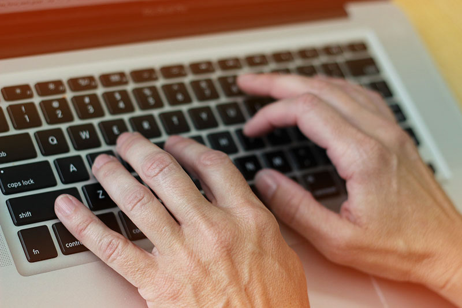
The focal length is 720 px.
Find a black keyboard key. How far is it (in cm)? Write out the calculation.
Pixel: (36, 206)
Edges: (10, 214), (78, 193)
Apparent span = √((78 - 10)² + (214 - 193)²) = 71 px
Real span ≈ 3.5 cm
Depth = focal length · real span / apparent span = 720 · 3.5 / 71 = 35.5 cm
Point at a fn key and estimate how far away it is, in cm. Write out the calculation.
Pixel: (37, 244)
Edges: (23, 229), (51, 258)
Apparent span = √((51 - 23)² + (258 - 229)²) = 40 px
Real span ≈ 1.9 cm
Depth = focal length · real span / apparent span = 720 · 1.9 / 40 = 34.2 cm
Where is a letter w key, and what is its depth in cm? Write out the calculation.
Pixel: (84, 137)
Edges: (67, 130), (100, 143)
Apparent span = √((100 - 67)² + (143 - 130)²) = 35 px
Real span ≈ 1.9 cm
Depth = focal length · real span / apparent span = 720 · 1.9 / 35 = 39.1 cm
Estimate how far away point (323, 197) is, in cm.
41.5
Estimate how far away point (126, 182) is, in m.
0.353
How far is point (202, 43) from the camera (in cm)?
44.8
